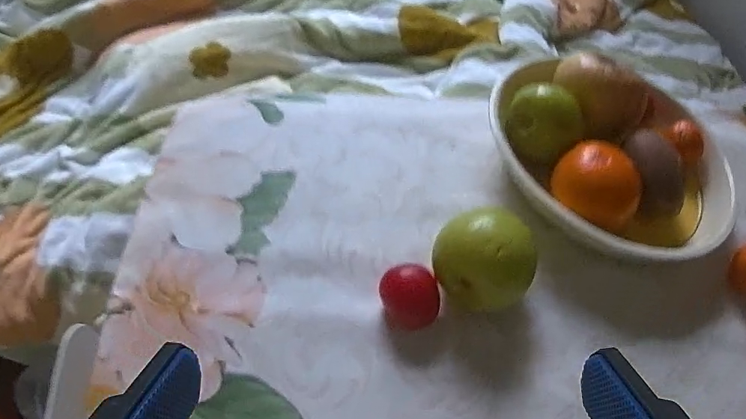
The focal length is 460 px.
6 cm wide hole, the small red tomato near (410,298) pass or not
Answer yes or no.
yes
What depth would a depth sensor at the camera report for the small red tomato near (410,298)?
22.6 cm
The green apple near (485,254) width?
5.2 cm
